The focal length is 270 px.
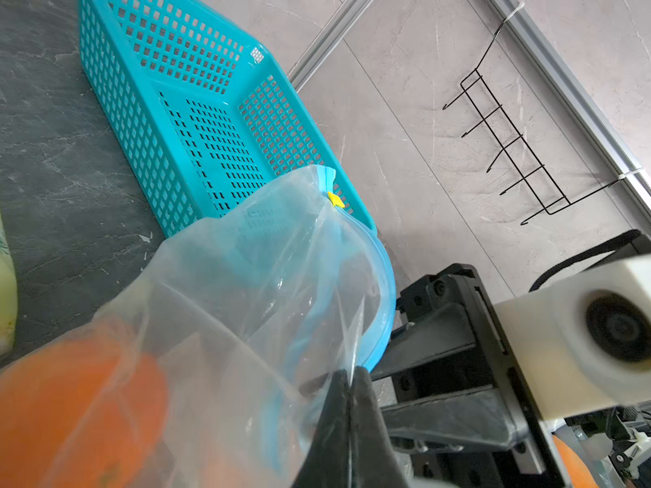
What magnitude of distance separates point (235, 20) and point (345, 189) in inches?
16.55

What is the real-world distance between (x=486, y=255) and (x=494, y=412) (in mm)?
657

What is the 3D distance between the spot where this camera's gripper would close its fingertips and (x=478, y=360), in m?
0.059

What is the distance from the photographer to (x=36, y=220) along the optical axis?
220 millimetres

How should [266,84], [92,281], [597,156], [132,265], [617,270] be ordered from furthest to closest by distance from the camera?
1. [597,156]
2. [266,84]
3. [132,265]
4. [92,281]
5. [617,270]

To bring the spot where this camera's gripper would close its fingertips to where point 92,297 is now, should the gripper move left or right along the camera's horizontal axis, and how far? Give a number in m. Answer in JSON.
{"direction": "left", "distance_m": 0.180}

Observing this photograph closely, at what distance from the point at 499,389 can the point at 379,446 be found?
0.071m

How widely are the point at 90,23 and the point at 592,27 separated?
0.788 m

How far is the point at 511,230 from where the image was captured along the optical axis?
62.0cm

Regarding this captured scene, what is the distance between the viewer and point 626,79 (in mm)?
461

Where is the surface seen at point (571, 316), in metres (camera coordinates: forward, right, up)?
(0.085, 0.083, -0.023)

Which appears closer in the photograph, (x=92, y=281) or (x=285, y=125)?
(x=92, y=281)

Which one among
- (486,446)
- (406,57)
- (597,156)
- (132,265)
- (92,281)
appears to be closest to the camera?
(486,446)

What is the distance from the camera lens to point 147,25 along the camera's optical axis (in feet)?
1.101

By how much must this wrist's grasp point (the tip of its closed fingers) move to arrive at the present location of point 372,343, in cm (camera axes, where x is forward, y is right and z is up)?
(0.3, 0.8, 1.3)

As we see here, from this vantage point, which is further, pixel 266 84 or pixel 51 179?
pixel 266 84

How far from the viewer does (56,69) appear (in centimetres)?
29.2

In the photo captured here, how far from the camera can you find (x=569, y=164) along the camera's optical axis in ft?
1.763

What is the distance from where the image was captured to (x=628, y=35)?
1.466 ft

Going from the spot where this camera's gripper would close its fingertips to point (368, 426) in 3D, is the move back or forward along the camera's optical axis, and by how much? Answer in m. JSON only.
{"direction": "back", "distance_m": 0.026}

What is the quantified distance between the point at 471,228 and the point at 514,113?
26.1 centimetres

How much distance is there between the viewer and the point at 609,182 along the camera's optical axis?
0.510m

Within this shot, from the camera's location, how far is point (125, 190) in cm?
27.9

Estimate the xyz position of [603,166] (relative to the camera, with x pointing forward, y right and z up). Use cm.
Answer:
(51.0, 57.9, 15.0)

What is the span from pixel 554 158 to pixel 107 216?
2.517ft

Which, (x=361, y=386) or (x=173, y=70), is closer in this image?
(x=361, y=386)

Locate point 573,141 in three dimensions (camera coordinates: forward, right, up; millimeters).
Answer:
(525, 529, 205)
